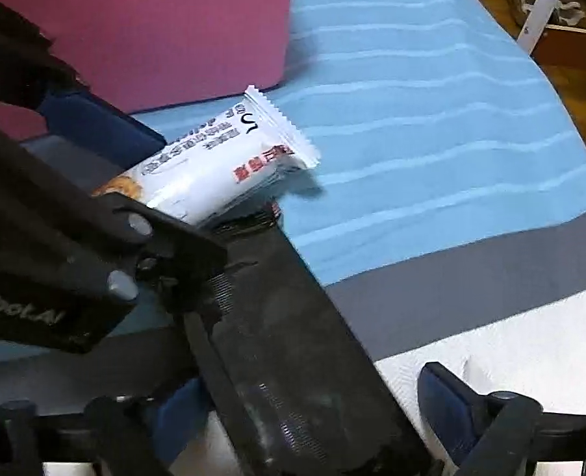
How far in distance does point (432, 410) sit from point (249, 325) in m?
0.063

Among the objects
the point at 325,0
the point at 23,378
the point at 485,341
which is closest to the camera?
the point at 23,378

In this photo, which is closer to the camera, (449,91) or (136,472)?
(136,472)

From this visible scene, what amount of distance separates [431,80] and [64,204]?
21.4cm

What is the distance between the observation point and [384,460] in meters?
0.131

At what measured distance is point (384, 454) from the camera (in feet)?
0.434

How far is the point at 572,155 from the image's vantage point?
23.2 centimetres

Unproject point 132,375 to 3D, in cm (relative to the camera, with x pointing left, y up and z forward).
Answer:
(5.7, -4.8, 16.0)

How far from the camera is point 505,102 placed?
9.80 inches

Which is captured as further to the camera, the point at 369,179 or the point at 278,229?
the point at 369,179

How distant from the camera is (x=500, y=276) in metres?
0.192

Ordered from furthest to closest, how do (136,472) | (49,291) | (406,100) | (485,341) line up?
1. (406,100)
2. (485,341)
3. (49,291)
4. (136,472)

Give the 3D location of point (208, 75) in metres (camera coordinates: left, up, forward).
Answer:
(0.037, 0.070, 0.200)

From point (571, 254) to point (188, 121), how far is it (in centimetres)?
18.6

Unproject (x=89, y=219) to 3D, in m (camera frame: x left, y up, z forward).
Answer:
(0.045, 0.004, 0.101)

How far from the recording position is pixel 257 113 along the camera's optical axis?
17.3 cm

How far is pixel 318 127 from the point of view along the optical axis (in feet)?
0.741

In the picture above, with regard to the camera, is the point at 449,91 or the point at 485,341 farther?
the point at 449,91

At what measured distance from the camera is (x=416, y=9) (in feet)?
0.938

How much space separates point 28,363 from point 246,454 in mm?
94

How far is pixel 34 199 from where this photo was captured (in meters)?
0.093

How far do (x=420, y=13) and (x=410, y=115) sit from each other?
0.327ft

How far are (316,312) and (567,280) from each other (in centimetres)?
12.1
